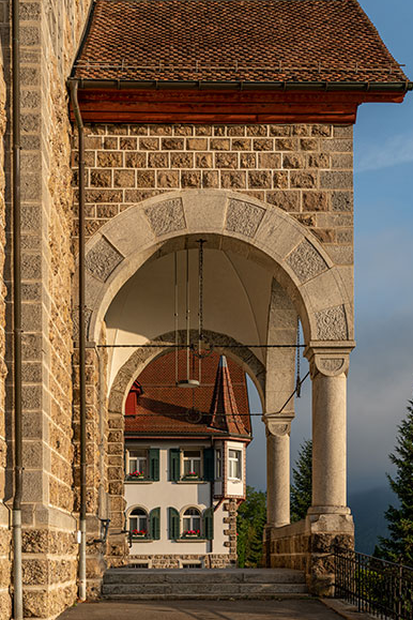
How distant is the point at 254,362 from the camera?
67.1 feet

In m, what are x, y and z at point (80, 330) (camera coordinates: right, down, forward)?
(-1.49, 0.24, 12.26)

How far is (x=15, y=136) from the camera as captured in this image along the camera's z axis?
8.97 metres

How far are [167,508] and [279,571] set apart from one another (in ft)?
87.3

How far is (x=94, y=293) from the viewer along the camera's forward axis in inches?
501

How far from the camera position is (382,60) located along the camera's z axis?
13622 millimetres

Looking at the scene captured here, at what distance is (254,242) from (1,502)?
17.9 ft

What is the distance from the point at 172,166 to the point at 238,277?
246 inches

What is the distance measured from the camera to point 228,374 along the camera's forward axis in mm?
41247

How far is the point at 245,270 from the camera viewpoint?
61.3 ft

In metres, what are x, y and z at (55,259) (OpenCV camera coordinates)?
(-1.55, -0.51, 10.61)

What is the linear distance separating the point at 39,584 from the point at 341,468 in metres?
4.94

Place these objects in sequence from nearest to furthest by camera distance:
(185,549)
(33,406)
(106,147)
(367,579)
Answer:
(33,406)
(367,579)
(106,147)
(185,549)

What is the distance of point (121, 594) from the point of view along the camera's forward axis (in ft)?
41.6

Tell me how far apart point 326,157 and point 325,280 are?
5.11 feet

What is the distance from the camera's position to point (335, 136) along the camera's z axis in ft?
43.2

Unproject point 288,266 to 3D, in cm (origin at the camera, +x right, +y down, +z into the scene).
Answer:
(102, -55, 1291)

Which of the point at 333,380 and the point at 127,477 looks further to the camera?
the point at 127,477

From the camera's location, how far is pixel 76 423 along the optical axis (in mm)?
12141

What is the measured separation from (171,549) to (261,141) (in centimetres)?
2831

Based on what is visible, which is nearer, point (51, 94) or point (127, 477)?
point (51, 94)

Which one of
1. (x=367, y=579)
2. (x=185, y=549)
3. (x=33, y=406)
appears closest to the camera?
(x=33, y=406)

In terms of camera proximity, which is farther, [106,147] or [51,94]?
[106,147]
